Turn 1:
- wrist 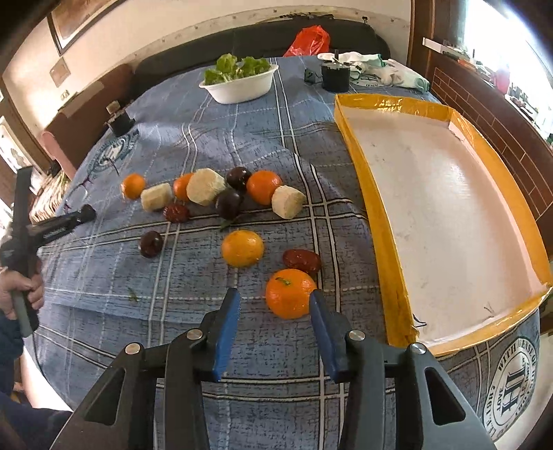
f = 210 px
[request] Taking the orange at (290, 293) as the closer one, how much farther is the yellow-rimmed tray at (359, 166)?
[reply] 1.7 inches
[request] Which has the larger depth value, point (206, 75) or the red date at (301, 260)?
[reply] point (206, 75)
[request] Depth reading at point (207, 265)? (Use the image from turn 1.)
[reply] 7.5 inches
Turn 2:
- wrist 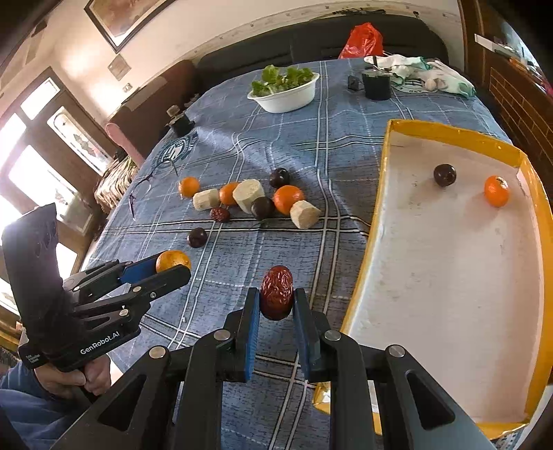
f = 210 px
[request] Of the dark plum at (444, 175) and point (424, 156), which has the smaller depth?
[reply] the dark plum at (444, 175)
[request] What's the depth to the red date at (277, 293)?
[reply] 4.5 inches
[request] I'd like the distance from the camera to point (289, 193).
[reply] 9.3 inches
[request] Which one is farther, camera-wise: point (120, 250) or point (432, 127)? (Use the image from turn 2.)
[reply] point (120, 250)
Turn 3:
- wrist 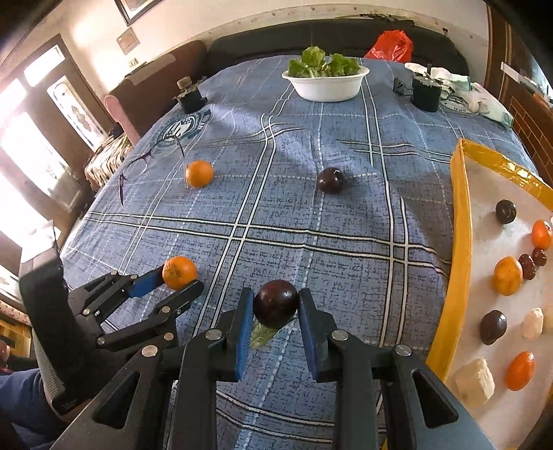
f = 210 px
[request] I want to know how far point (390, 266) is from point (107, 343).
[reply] 9.1 inches
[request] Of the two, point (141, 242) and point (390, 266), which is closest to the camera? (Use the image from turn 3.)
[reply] point (390, 266)
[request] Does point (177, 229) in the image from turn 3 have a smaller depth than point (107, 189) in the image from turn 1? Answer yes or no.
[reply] yes
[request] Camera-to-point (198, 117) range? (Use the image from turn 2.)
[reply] 20.9 inches
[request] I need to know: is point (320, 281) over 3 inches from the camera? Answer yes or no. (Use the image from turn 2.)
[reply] yes
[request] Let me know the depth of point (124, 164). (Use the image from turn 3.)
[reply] 14.8 inches
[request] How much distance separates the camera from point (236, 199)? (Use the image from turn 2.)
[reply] 10.2 inches
